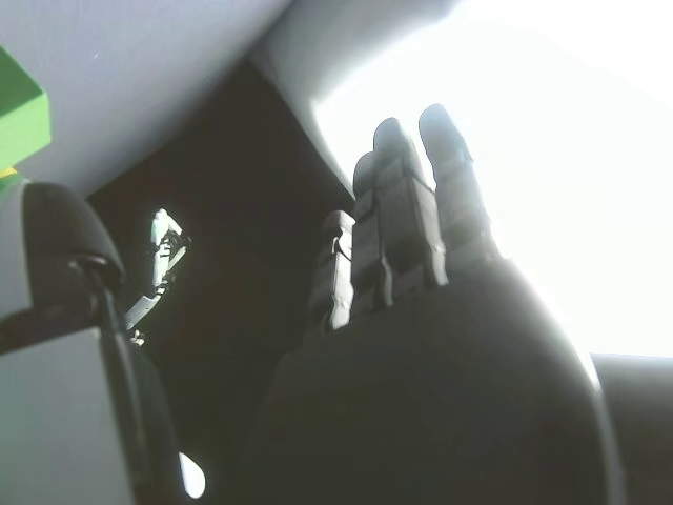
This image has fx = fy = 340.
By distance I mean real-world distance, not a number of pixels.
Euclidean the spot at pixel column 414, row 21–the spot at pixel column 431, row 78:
0.068m
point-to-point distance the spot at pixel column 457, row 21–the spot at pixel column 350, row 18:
0.142m
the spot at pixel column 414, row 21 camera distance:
0.424m
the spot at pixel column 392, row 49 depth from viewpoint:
0.460m
